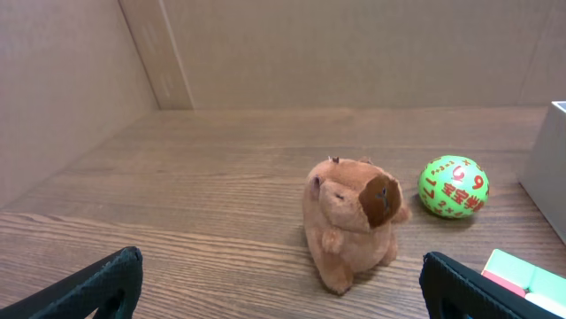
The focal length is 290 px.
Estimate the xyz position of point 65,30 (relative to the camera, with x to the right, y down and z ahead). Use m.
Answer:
(-0.393, -0.233, 0.510)

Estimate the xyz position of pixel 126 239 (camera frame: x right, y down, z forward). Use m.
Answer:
(-0.190, 0.096, 0.345)

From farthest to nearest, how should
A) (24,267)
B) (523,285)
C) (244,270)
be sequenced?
(24,267)
(244,270)
(523,285)

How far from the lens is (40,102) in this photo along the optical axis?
47.9 cm

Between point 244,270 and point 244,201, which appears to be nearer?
point 244,270

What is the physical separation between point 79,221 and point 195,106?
1.233 feet

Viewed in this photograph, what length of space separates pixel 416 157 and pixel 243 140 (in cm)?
29.2

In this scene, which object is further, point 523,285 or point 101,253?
point 101,253

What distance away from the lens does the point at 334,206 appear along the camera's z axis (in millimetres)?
220

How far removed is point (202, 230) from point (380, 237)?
208 millimetres

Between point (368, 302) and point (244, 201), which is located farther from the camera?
point (244, 201)

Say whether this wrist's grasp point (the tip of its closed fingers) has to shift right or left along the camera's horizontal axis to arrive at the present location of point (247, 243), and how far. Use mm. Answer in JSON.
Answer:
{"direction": "left", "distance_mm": 40}

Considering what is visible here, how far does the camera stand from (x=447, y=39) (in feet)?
1.595

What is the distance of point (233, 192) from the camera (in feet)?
1.305

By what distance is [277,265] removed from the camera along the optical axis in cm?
28.8

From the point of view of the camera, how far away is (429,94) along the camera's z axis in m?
0.543

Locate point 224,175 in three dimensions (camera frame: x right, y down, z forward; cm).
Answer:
(-9.1, 2.3, 43.6)

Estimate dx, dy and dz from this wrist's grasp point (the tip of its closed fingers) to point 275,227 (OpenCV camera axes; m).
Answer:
(-0.009, 0.043, 0.237)

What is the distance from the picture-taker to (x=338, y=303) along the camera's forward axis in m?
0.247

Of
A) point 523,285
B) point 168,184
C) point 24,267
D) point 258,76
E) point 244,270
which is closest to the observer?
point 523,285

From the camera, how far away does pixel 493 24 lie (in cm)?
46.0

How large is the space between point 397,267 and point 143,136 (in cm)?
53.6

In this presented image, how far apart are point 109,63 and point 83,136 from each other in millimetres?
163

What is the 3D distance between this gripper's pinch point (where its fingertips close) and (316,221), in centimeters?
15.5

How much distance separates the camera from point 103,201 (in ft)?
1.368

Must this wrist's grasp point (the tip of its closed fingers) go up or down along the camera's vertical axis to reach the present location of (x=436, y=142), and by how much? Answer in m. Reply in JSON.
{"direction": "up", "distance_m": 0.062}

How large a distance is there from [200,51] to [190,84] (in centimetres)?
8.5
